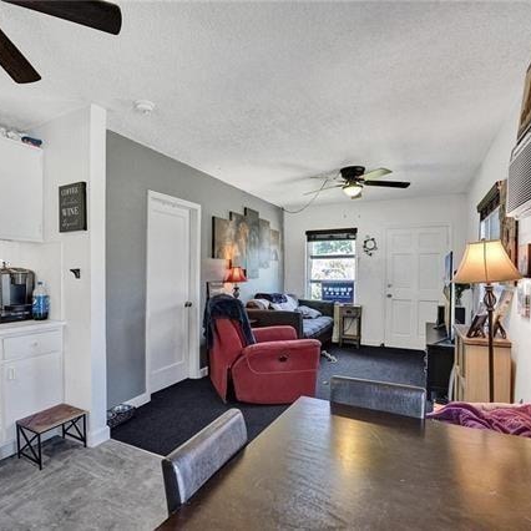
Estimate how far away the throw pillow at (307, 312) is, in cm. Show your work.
Endpoints: (297, 307), (320, 316)
Actual span ≈ 38.8 cm
Span in pixels = √((320 − 297)² + (316 − 307)²) = 25 px
Focal length ≈ 350 px
Distance from the camera = focal length × actual span ÷ span in pixels = 350 × 38.8 ÷ 25 = 543.2 cm
